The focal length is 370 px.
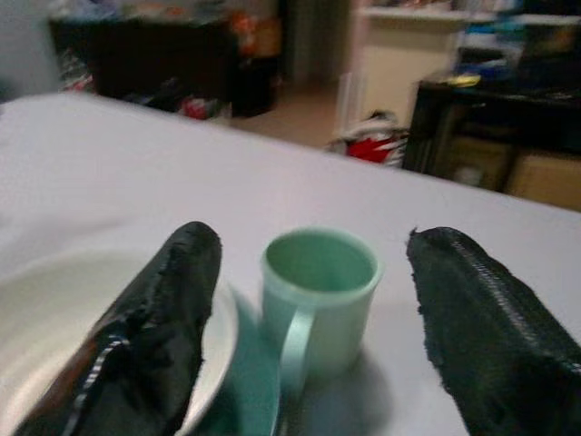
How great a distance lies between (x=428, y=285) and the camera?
8.8cm

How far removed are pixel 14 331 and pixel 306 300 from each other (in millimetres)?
187

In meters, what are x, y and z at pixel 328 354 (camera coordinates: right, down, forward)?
(0.025, 0.095, 0.248)

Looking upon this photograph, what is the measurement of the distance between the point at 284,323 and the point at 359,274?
73mm

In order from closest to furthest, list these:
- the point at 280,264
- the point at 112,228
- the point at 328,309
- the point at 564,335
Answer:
the point at 564,335 → the point at 328,309 → the point at 280,264 → the point at 112,228

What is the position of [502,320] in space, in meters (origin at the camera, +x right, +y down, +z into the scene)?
(0.037, 0.018, 0.064)

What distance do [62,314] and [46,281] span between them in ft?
0.082

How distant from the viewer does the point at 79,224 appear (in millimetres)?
417

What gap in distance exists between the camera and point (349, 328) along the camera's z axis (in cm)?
24.5

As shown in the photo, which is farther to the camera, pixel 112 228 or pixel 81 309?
pixel 112 228

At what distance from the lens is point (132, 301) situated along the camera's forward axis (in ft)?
0.214

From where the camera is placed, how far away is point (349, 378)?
0.865ft

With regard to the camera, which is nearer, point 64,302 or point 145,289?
point 145,289

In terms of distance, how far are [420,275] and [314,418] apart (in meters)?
0.189

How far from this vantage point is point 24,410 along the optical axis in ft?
0.705

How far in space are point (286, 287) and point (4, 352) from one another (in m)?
0.178

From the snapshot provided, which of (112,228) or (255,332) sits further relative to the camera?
(112,228)

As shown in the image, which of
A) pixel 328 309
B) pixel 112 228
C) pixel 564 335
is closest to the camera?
pixel 564 335

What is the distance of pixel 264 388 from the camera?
21.0cm

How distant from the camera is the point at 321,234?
0.289 metres

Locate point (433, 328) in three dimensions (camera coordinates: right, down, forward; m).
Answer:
(0.033, 0.026, 0.084)

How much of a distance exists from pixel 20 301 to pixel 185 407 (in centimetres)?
22.5

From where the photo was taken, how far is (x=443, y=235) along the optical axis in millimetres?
85
